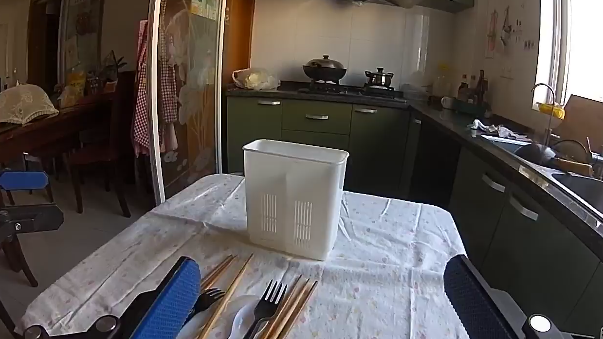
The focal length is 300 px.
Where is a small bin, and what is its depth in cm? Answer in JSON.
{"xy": [292, 181], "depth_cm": 40.7}
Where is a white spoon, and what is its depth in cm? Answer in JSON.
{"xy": [243, 319], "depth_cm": 31.8}
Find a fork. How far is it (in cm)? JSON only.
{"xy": [273, 295], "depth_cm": 36.0}
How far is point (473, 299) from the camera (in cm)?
8.1
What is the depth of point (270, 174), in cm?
41.5
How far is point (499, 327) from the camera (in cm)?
6.5
